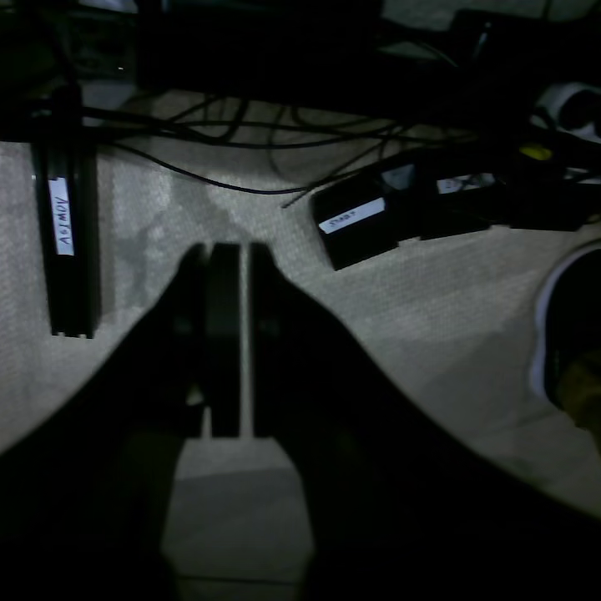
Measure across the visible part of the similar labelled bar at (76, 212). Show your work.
Actual span: about 6.4 cm
Edge pixels: (39, 216), (97, 211)
Span in the image = sqrt((97 - 39)^2 + (216 - 211)^2) = 58 px
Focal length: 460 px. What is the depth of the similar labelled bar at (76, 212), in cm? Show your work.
Depth = focal length * actual span / span in the image = 460 * 6.4 / 58 = 50.8 cm
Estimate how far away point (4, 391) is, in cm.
66.9
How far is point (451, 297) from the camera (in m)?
0.63
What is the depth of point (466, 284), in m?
0.62
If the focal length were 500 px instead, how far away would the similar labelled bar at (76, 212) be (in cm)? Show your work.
Depth = focal length * actual span / span in the image = 500 * 6.4 / 58 = 55.2 cm
